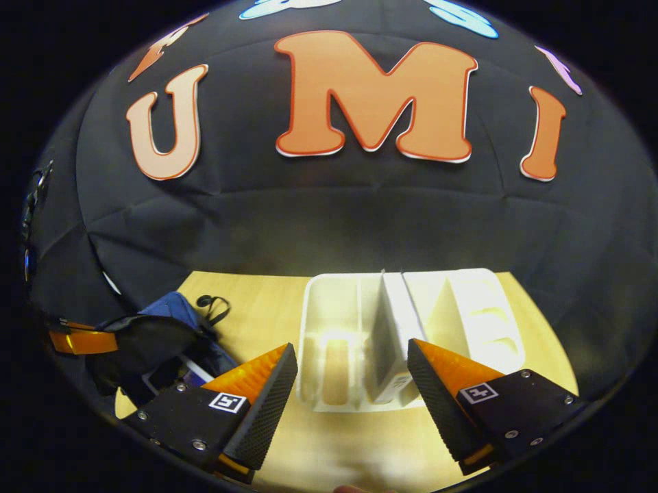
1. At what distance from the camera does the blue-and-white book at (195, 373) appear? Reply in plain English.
The camera sees the blue-and-white book at (195, 373) at a depth of 0.280 m.
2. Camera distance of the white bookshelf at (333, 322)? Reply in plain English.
The scene depth at the white bookshelf at (333, 322) is 0.427 m.
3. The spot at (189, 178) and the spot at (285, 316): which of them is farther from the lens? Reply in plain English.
Comparing the spot at (189, 178) with the spot at (285, 316), the object at greater depth is the spot at (285, 316).
